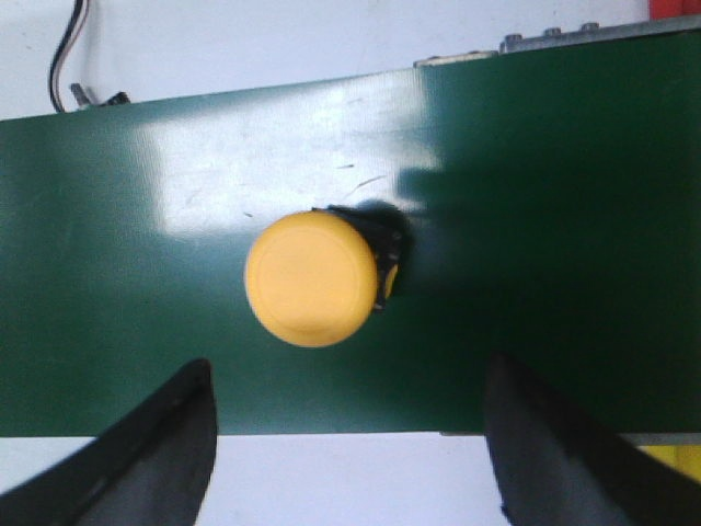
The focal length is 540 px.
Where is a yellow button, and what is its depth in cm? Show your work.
Position in the image: (310, 265)
Edges: (311, 212), (311, 346)
Size in pixels = 346 - 212 = 134 px
Real size ≈ 4.0 cm
Depth = focal length × real size / size in pixels = 540 × 4.0 / 134 = 16.1 cm
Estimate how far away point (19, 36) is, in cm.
31.4
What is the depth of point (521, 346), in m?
0.212
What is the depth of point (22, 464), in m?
0.346
